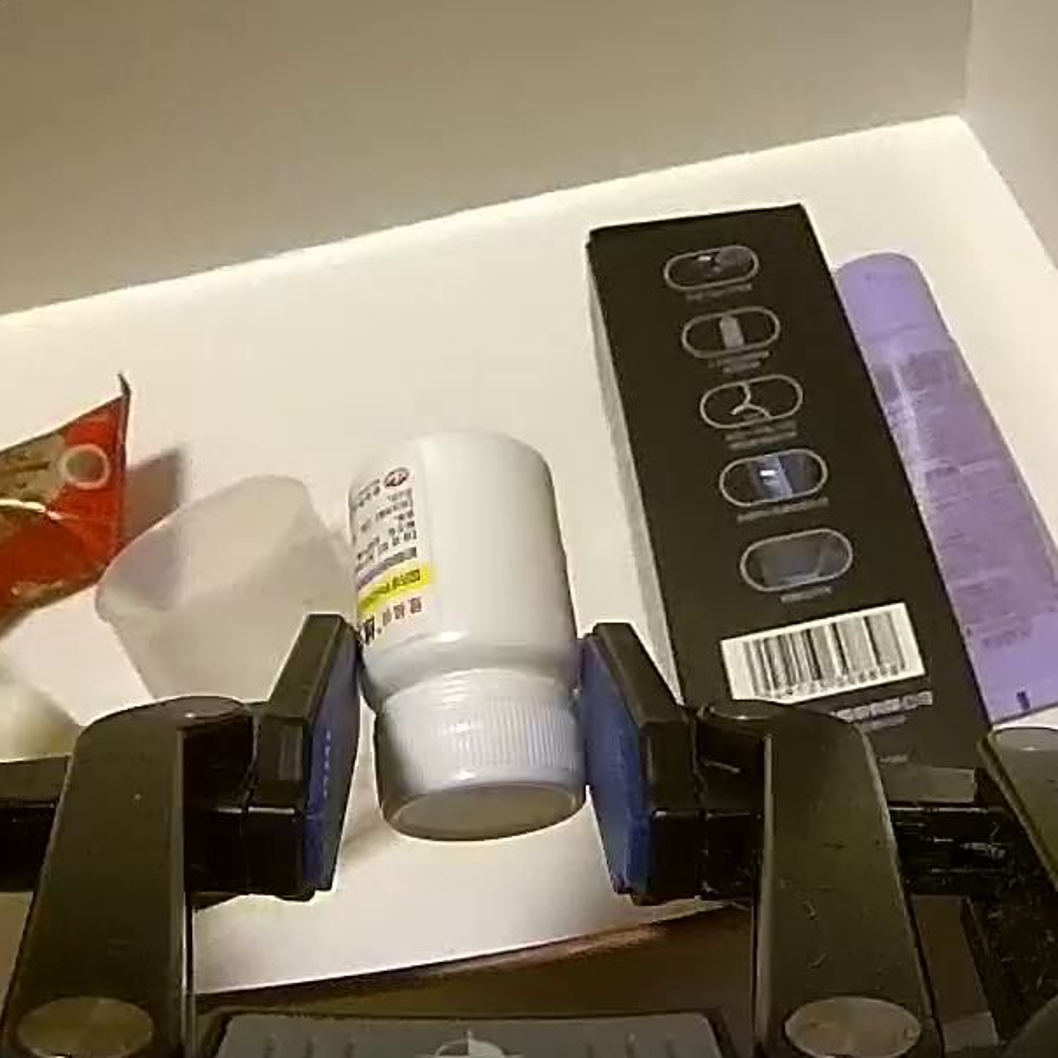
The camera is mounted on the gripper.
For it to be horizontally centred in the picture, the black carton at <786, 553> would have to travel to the left.
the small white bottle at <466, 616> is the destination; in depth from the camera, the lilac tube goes closer
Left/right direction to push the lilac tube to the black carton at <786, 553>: left.
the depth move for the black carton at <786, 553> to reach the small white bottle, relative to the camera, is closer
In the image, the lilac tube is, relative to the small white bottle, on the right.
